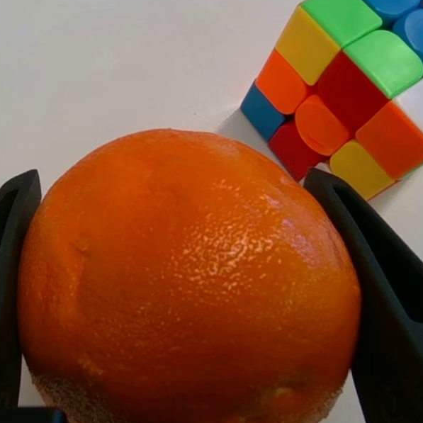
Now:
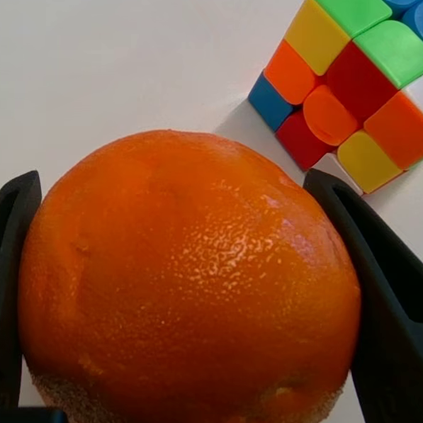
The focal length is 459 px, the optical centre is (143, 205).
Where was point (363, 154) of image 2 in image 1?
[356, 164]
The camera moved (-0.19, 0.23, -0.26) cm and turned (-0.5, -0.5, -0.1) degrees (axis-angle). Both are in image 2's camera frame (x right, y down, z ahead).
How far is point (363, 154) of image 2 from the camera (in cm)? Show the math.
In image 1: (356, 164)
Lens distortion: small
Corrected for the turn = (356, 164) rotated by (0.5, 0.5, 0.1) degrees = (361, 160)
Disparity in y = 160 - 154 = 6 px, too small to triangulate
Depth ≈ 14.4 cm
